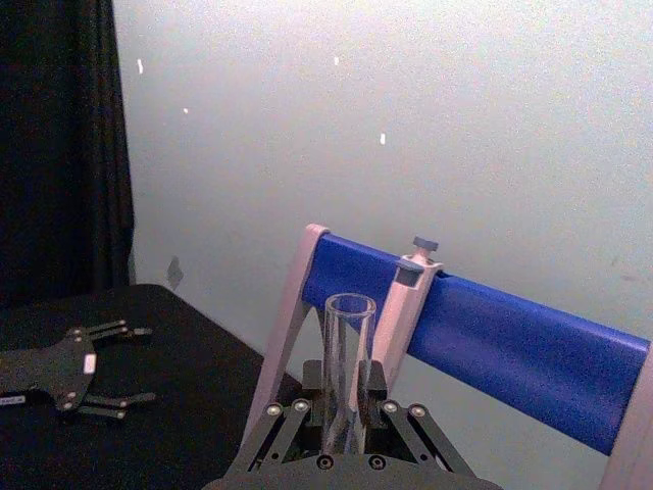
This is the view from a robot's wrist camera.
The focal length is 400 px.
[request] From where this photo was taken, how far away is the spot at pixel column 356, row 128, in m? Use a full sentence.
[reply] In this image, the depth of the spot at pixel column 356, row 128 is roughly 0.475 metres.
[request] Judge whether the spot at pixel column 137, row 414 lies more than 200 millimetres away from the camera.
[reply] yes
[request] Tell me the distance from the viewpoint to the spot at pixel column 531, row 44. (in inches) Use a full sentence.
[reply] The camera is separated from the spot at pixel column 531, row 44 by 13.2 inches.
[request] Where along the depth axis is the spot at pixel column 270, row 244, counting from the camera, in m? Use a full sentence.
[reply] The spot at pixel column 270, row 244 is at a depth of 0.620 metres.
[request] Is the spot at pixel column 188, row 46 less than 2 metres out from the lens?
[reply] yes
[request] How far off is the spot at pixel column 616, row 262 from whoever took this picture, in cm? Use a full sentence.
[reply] The spot at pixel column 616, row 262 sits 31.5 centimetres from the camera.
